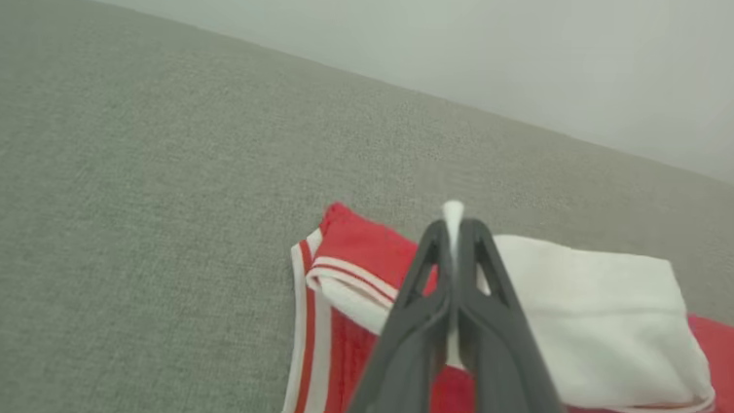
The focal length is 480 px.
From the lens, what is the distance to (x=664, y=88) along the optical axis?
0.584 meters

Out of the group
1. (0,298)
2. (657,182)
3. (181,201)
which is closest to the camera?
(0,298)

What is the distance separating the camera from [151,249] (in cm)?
22.0

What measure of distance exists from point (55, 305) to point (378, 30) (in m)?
0.472

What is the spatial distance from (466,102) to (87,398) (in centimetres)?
54.2

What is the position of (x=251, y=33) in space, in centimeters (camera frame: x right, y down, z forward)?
(-13.2, -20.3, 58.5)

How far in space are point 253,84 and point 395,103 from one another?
4.37 inches

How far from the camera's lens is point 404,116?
0.377 m

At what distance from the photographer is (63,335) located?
186mm

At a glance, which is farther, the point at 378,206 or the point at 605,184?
the point at 605,184

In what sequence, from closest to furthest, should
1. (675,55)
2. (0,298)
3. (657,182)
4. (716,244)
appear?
(0,298), (716,244), (657,182), (675,55)

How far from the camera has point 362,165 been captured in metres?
0.301

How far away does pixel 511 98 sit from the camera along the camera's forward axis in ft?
2.001

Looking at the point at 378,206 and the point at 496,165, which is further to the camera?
the point at 496,165

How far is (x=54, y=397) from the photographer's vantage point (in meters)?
0.171

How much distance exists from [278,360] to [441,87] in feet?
1.596

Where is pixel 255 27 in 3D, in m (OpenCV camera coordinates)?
(-0.127, -0.208, 0.581)

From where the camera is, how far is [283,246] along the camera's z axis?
236 millimetres

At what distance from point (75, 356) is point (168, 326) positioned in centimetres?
3.1

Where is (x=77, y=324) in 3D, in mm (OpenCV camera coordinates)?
(-106, 44, 190)

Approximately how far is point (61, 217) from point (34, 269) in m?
0.028

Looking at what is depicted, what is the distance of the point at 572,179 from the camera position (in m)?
0.364

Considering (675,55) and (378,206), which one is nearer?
(378,206)
